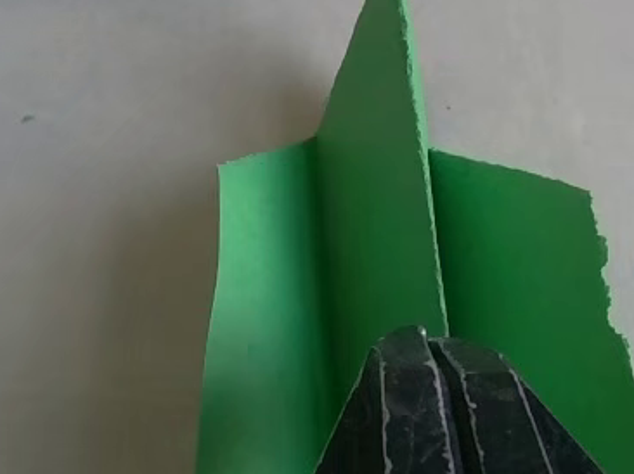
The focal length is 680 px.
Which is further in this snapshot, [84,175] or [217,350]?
[84,175]

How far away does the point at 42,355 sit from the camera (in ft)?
0.433

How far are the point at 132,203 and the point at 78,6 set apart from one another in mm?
65

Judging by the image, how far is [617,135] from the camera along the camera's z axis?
0.570ft

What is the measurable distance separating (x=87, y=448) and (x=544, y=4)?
0.565ft

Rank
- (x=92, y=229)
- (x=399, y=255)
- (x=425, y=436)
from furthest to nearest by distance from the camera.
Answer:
(x=92, y=229) > (x=399, y=255) > (x=425, y=436)

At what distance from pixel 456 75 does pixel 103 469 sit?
12.7 centimetres

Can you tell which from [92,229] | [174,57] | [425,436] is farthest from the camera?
[174,57]

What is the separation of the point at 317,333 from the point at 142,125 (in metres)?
0.067

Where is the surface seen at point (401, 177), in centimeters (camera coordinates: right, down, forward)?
(1.6, -1.1, 12.7)

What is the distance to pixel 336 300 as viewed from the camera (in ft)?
0.461

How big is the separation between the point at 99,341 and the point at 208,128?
58 millimetres

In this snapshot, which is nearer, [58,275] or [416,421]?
[416,421]

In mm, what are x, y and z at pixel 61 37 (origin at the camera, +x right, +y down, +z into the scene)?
(-63, -50, 178)

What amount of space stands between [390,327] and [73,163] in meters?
0.083

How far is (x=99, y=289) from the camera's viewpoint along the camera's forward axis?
0.463 ft

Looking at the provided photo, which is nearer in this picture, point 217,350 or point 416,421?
point 416,421

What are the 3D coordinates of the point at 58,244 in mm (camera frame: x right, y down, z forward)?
(-53, 2, 146)

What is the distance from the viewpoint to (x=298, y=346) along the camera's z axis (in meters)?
0.134

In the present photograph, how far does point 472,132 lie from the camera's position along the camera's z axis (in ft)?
0.556

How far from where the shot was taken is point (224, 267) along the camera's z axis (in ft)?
0.459

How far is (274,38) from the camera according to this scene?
184mm

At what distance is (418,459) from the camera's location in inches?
2.52
